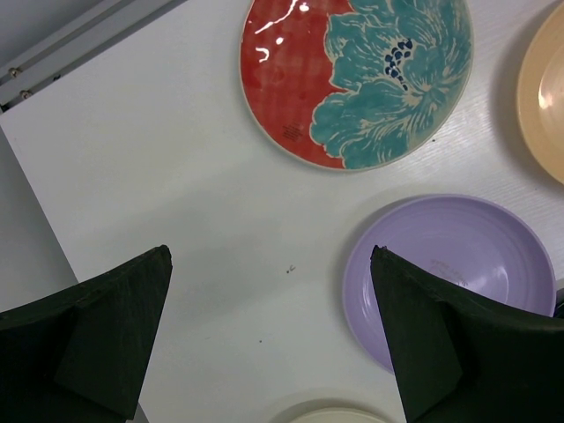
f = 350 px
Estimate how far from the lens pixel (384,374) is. 38.3 centimeters, roughly.
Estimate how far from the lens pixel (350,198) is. 36.5 centimeters, roughly.
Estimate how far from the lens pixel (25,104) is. 41.1 centimeters, roughly.
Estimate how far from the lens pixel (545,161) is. 31.7 centimeters, roughly.
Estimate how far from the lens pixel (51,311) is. 8.0 centimeters, roughly.
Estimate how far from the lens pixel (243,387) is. 41.3 centimeters, roughly.
